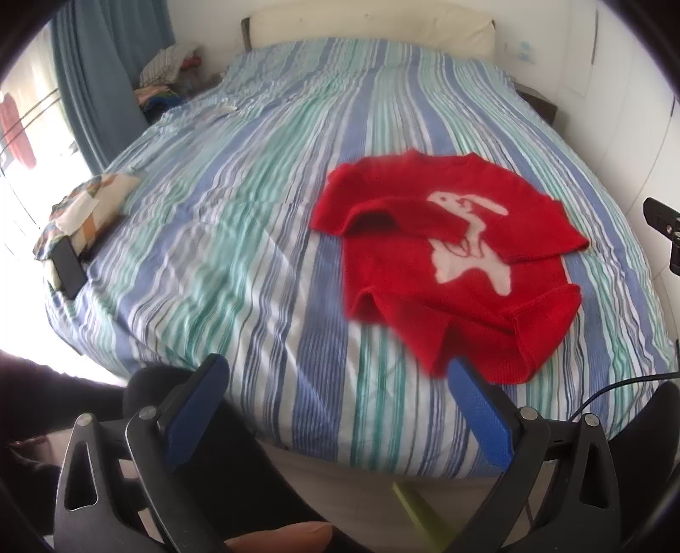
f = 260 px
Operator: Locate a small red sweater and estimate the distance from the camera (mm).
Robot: x=446, y=255, 312 mm
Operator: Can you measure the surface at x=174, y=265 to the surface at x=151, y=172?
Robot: Roughly 435 mm.
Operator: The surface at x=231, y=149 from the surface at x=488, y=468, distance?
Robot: Roughly 763 mm.
